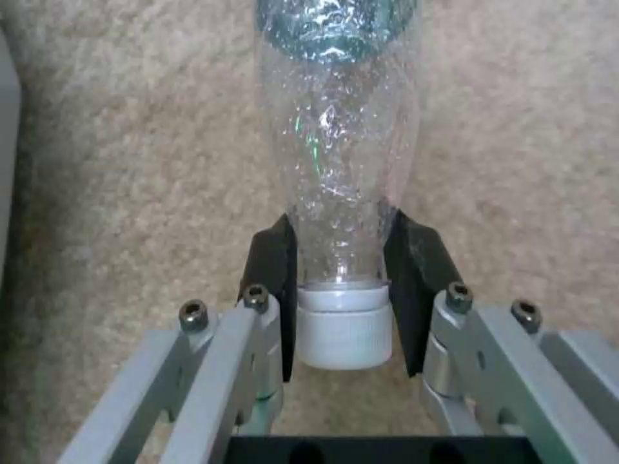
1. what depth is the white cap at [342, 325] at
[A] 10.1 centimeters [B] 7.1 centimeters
[A] 10.1 centimeters
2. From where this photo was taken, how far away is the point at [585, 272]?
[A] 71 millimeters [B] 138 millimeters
[B] 138 millimeters
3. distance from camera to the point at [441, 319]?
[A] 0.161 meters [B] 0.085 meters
[B] 0.085 meters
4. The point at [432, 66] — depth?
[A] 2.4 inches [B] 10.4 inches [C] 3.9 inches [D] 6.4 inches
[D] 6.4 inches
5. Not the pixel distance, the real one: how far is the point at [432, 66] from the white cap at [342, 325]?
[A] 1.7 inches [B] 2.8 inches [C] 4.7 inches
[C] 4.7 inches
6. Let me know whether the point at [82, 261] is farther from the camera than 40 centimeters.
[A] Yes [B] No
[B] No
